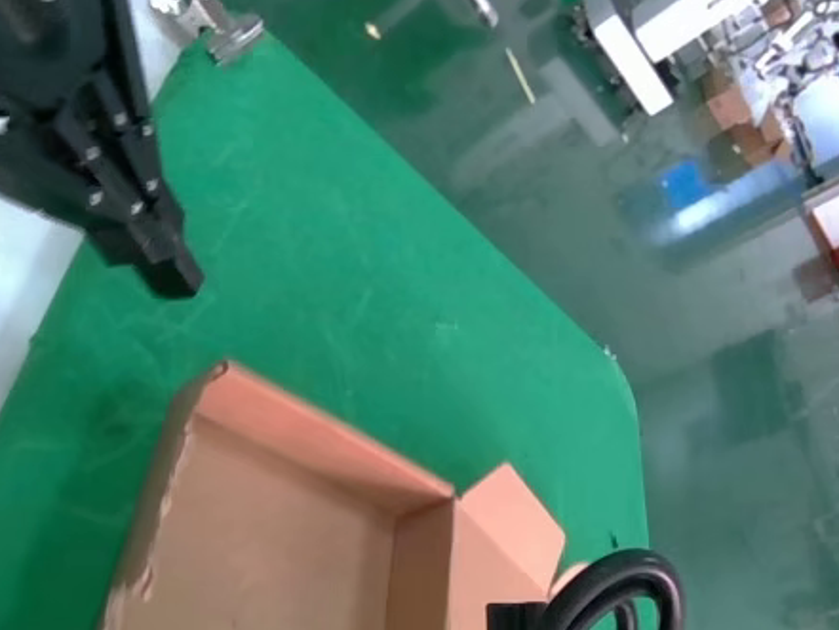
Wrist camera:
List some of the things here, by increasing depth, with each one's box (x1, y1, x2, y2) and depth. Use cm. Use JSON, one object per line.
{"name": "small cardboard box", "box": [700, 69, 753, 131], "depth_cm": 529.1}
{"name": "small cardboard box", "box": [727, 110, 791, 167], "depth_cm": 564.8}

